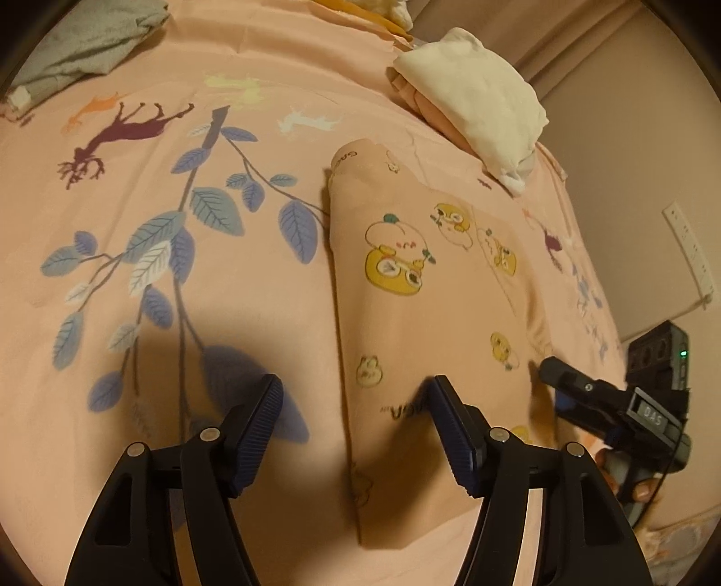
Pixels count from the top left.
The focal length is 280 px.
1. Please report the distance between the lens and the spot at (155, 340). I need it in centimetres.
The depth is 9.4 cm.
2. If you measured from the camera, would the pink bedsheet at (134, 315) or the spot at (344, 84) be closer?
Should be the pink bedsheet at (134, 315).
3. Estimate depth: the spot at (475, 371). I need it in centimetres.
Close to 13.7 cm.
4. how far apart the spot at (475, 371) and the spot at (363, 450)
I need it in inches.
Straight line: 2.8 in.
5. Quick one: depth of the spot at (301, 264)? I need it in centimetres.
Approximately 14.4 cm.
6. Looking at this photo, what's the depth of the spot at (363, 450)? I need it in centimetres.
Approximately 10.9 cm.
